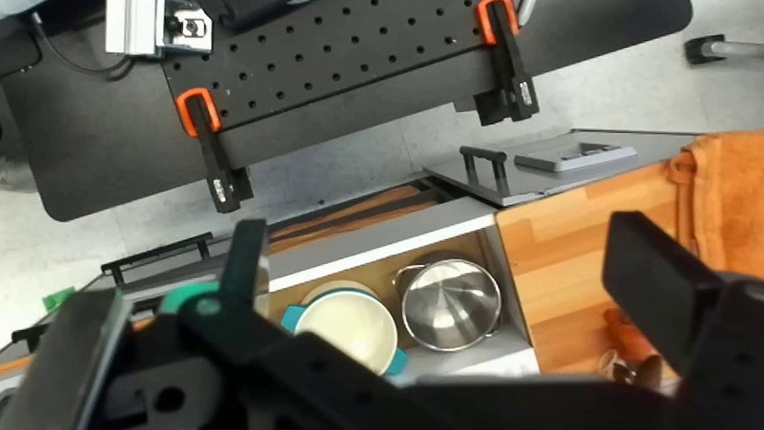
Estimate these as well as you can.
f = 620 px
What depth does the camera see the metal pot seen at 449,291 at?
785 millimetres
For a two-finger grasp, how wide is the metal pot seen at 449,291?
124 millimetres
